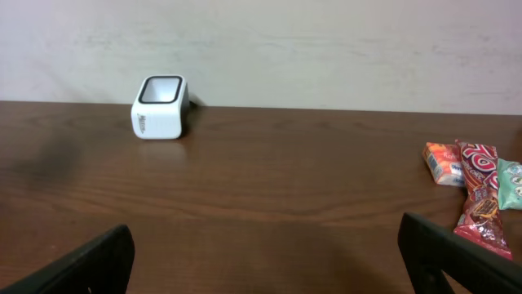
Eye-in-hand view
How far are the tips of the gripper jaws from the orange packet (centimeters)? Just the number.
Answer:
41.1
